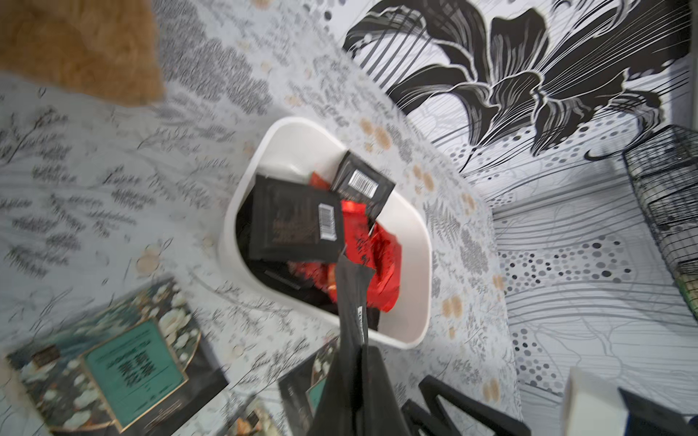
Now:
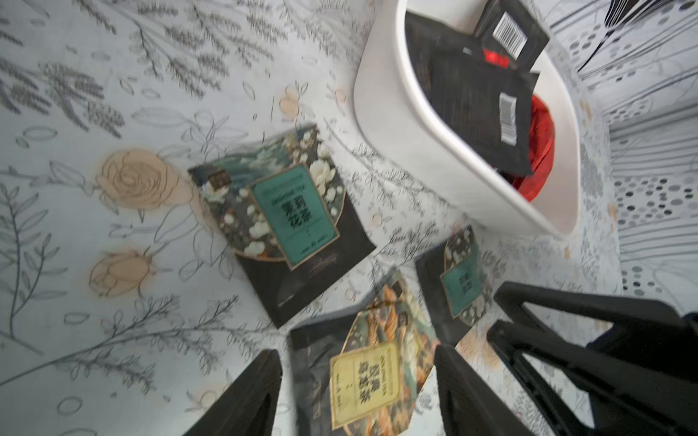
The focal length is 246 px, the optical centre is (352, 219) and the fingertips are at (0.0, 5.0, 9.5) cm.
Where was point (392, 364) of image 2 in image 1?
out of view
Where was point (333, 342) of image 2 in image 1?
out of view
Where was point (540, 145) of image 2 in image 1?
[384, 270]
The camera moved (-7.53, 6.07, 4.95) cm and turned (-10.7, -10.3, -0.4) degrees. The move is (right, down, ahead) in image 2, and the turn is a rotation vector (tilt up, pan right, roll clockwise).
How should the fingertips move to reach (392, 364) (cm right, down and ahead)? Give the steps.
Match in image 1: out of view, so can't triangulate
Depth: about 16.4 cm
Right of the camera: about 2.6 cm
Down from the camera: about 9.0 cm
From the fingertips = (right, down, depth) - fingertips = (2.6, 9.0, 16.4) - (0.0, 5.0, 9.5) = (2.6, 4.0, 6.9) cm
Between the fingers? no
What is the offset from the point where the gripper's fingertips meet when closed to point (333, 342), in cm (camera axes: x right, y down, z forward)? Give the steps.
Match in image 1: out of view, so can't triangulate
Depth: about 14.7 cm
Right of the camera: about -1.2 cm
Down from the camera: about 6.9 cm
From the fingertips = (right, down, depth) - fingertips = (-1.2, 6.9, 14.7) - (0.0, 5.0, 9.5) = (-1.2, 1.9, 5.2) cm
Between the fingers? no
